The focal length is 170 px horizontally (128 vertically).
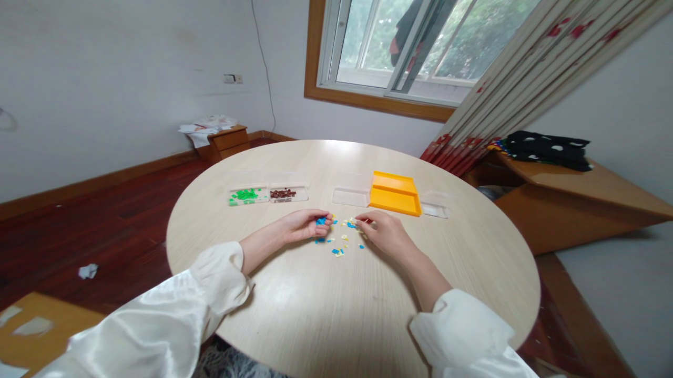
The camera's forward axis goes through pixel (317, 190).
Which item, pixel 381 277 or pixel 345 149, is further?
pixel 345 149

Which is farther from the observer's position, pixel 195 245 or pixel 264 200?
pixel 264 200

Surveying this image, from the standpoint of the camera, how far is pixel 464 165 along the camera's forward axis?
1.548 meters

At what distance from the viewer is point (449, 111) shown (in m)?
1.373

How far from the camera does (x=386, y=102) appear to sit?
1.472 meters

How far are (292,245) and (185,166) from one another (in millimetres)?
1870

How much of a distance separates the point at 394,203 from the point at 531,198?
101.3 centimetres

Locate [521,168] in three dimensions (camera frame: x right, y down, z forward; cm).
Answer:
(121.9, -17.3, 100.2)

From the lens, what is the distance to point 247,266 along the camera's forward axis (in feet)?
0.793

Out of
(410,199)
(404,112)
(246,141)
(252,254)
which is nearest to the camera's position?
(252,254)

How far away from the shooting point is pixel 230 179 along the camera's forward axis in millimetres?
463

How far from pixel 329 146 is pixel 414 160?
1.143ft

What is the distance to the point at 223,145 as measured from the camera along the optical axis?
1576mm

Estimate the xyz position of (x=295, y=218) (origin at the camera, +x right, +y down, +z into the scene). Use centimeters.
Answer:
(-3.6, 6.1, 28.0)

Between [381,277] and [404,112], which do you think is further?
[404,112]

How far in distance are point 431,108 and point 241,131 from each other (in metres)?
1.693

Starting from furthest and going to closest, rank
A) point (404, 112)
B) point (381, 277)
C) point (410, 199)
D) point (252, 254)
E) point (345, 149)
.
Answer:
1. point (404, 112)
2. point (345, 149)
3. point (410, 199)
4. point (381, 277)
5. point (252, 254)

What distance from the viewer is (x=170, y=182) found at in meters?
1.491

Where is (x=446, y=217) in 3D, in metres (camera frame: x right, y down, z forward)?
(0.325, 0.089, 0.421)

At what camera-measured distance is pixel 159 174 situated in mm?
1494

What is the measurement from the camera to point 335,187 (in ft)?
1.555

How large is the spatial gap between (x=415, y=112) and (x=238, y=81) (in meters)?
1.770

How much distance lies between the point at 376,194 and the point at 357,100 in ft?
5.316
